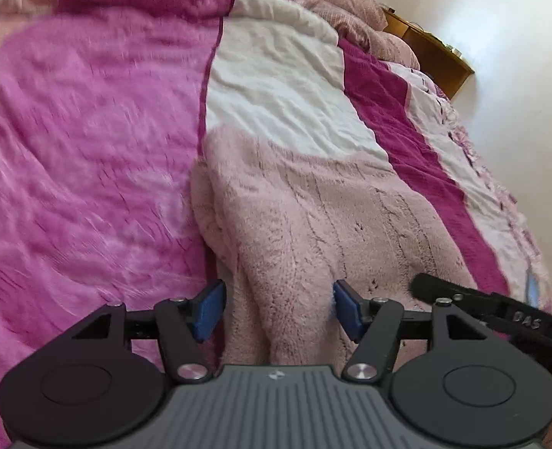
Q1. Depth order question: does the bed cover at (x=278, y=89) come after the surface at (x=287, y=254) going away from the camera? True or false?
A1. True.

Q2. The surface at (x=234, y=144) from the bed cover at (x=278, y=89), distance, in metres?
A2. The real-world distance between the surface at (x=234, y=144) and the bed cover at (x=278, y=89) is approximately 0.260 m.

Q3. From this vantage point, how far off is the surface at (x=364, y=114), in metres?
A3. Seen from the camera, the surface at (x=364, y=114) lies at a depth of 0.517 m.

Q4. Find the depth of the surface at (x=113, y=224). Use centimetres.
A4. Relative to the camera, the surface at (x=113, y=224) sits at a depth of 18.5 cm.

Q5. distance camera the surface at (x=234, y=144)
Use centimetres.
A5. In this image, the depth of the surface at (x=234, y=144) is roughly 21.0 cm.

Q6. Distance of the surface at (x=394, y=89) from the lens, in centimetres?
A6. The depth of the surface at (x=394, y=89) is 58.2 cm.

